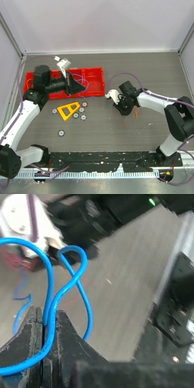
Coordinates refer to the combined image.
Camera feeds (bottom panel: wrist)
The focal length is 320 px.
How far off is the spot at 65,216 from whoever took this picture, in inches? 13.8 in
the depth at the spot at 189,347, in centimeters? 62.2 cm
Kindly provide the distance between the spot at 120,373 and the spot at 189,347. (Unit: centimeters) 61.6 cm
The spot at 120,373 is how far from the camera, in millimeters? 35 mm
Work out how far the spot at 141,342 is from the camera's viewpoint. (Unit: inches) 21.8 in
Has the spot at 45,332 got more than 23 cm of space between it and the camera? no
